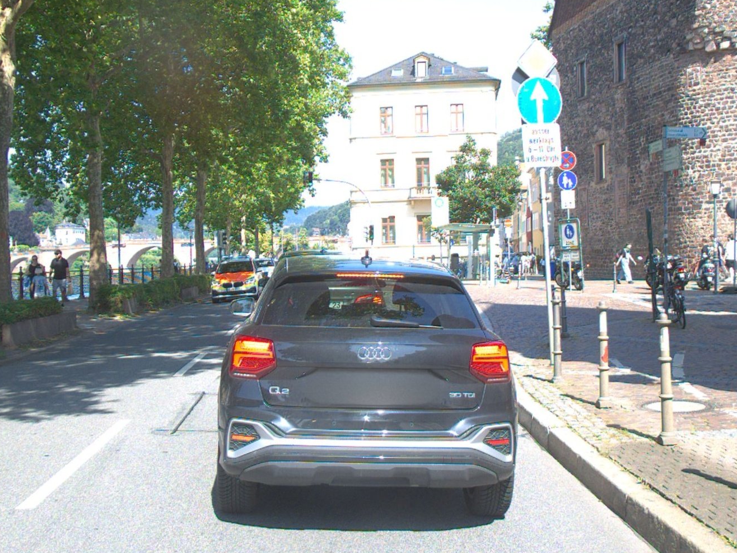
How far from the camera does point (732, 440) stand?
21.6ft

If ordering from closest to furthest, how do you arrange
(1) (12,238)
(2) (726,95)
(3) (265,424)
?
(3) (265,424)
(1) (12,238)
(2) (726,95)

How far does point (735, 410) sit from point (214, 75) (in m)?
24.9

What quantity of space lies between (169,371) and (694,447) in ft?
24.3

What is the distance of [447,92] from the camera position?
225 ft

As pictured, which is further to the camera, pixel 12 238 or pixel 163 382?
pixel 12 238

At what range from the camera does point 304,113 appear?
39140 millimetres

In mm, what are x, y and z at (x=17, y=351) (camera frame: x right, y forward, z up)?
(-6400, 16348, -1291)

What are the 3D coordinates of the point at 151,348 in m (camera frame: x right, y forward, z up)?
(-3.78, 15.65, -1.20)

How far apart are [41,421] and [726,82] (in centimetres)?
3696

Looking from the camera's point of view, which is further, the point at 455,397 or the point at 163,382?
the point at 163,382

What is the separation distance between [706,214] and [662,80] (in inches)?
257

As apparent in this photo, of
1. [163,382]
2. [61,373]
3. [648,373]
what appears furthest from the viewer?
[61,373]

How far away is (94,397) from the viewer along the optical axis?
10.3 metres

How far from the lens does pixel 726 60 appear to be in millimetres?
39283

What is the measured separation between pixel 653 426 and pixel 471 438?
2829 millimetres

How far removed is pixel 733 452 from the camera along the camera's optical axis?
622 cm

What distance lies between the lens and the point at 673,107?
41266 mm

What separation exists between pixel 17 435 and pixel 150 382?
9.54 feet

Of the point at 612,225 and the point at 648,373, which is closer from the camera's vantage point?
the point at 648,373

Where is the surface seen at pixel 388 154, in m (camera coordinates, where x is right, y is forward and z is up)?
(1.55, 68.94, 8.90)

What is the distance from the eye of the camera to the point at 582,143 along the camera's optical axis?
169 ft

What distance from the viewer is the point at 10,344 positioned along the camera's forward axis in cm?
1653
